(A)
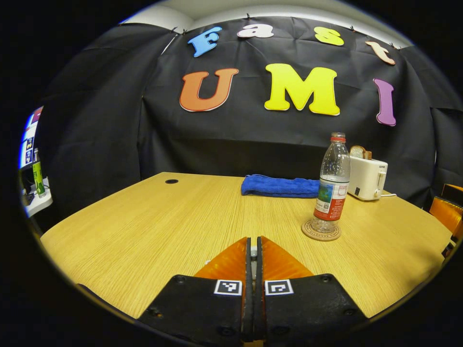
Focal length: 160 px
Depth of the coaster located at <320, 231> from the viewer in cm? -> 24.0 cm
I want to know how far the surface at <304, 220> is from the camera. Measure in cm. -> 29.8 cm
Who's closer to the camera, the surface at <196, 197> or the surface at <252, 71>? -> the surface at <196, 197>
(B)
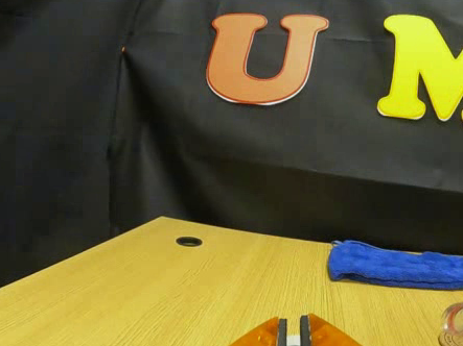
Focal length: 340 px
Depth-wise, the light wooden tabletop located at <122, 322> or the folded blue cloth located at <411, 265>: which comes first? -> the light wooden tabletop
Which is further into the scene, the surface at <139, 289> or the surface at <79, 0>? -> the surface at <79, 0>
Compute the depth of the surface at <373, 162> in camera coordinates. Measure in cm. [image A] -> 32.9 cm
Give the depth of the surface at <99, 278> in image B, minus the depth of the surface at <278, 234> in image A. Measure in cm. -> 18.1 cm
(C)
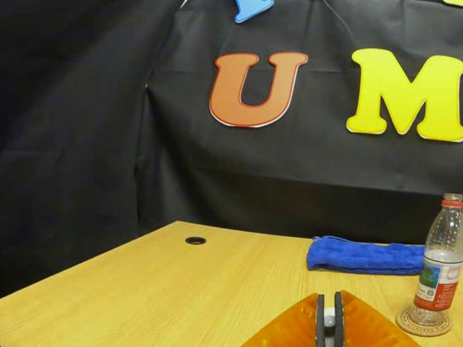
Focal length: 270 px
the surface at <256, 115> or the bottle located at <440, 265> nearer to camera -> the bottle located at <440, 265>
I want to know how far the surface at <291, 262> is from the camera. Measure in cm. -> 52.1 cm
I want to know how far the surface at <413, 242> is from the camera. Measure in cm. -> 56.7 cm
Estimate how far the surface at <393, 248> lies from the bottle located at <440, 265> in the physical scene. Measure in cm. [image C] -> 30.9 cm
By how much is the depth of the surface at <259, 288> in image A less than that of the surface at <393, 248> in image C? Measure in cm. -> 44.0 cm
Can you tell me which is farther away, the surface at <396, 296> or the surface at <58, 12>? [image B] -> the surface at <58, 12>
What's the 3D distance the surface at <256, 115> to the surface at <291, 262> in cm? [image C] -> 47.1 cm
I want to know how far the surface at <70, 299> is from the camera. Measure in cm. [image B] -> 36.3 cm
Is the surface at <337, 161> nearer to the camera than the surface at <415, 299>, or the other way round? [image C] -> the surface at <415, 299>
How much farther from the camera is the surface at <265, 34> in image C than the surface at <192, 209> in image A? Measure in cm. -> 45.0 cm
